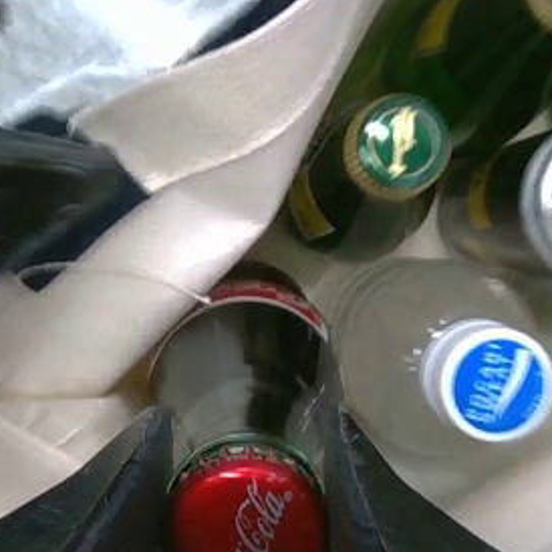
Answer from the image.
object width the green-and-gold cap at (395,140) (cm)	2.9
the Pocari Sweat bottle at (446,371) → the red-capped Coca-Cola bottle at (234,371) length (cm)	5.8
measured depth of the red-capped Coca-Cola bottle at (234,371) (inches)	7.0
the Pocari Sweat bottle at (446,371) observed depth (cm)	20.2
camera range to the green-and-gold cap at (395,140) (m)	0.215
